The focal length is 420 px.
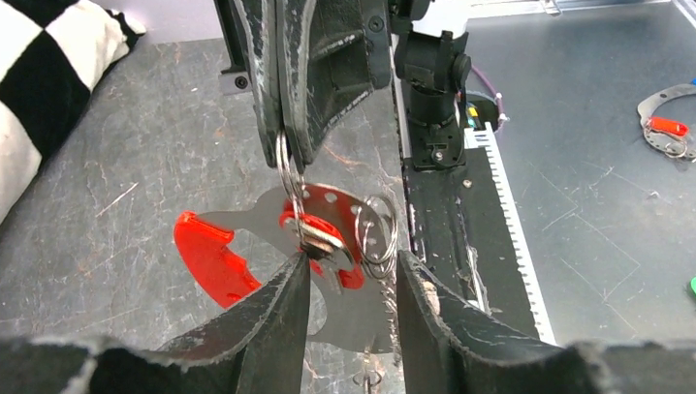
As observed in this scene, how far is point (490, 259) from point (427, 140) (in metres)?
0.184

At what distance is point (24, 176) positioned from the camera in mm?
561

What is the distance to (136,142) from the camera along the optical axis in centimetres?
63.8

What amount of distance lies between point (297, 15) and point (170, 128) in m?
0.588

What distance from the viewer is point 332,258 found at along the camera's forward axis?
0.473ft

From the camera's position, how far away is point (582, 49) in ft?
2.213

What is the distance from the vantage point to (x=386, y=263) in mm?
147

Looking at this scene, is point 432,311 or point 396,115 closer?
point 432,311

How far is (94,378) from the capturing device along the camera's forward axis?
0.032 m

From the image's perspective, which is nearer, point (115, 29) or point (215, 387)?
point (215, 387)

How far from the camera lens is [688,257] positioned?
444mm

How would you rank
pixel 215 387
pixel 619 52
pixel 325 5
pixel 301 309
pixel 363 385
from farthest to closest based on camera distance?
pixel 619 52
pixel 363 385
pixel 325 5
pixel 301 309
pixel 215 387

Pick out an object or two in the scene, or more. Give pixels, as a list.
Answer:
- red fob (205,257)

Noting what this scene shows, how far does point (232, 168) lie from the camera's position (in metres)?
0.587

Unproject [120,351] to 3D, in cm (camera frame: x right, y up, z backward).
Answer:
(-2.0, -1.3, -3.6)

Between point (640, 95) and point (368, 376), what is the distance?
1.814 ft

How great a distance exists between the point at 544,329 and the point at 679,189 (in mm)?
264

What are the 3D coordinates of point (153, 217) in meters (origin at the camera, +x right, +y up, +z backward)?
(-0.253, -0.027, -0.548)
